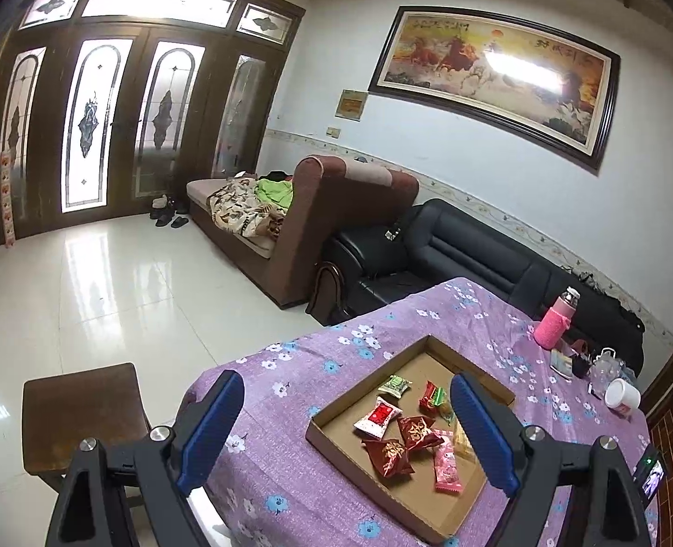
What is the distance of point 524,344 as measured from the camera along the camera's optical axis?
628 millimetres

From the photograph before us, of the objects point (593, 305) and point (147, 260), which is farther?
point (147, 260)

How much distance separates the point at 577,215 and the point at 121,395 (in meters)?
2.302

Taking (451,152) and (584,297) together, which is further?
(451,152)

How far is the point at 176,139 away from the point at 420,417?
3.093 metres

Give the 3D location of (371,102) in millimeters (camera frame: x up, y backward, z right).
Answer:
(1505, -2186, 293)

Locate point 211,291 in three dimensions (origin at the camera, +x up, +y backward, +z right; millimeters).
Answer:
(-107, -1720, -807)

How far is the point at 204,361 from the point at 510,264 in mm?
1755

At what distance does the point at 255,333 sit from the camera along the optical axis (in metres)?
1.516

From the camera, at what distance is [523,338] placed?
65.5 cm

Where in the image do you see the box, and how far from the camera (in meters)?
[425,522], 0.187 meters

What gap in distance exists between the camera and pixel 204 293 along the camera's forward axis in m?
1.694

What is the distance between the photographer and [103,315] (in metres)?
1.247

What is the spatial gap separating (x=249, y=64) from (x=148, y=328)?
9.271 feet

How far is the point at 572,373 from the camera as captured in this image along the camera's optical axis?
54.8 cm

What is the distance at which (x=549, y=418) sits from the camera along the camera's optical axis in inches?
15.39

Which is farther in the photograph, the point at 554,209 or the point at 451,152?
the point at 451,152

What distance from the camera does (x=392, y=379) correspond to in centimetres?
39.1
